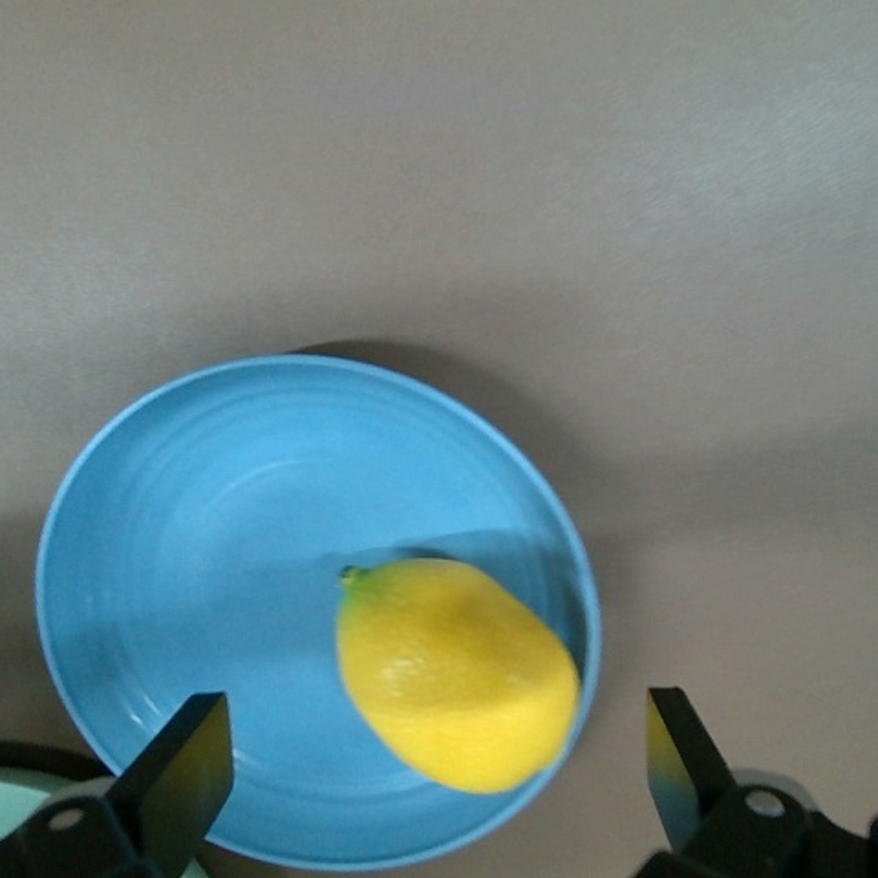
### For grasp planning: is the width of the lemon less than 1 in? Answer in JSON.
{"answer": false}

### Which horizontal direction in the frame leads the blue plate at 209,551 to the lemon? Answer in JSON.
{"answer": "right"}

